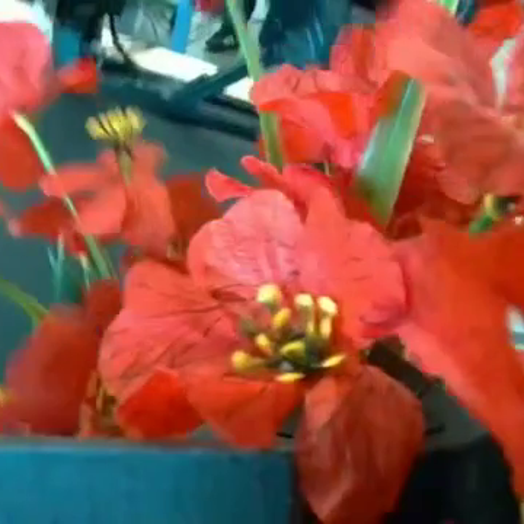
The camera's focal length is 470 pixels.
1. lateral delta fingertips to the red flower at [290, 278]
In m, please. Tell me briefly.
Approximately 0.009 m to the left.
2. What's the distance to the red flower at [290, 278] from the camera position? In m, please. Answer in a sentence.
I'd estimate 0.086 m.
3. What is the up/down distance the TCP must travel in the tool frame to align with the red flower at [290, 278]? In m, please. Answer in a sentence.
Go 0.024 m up.
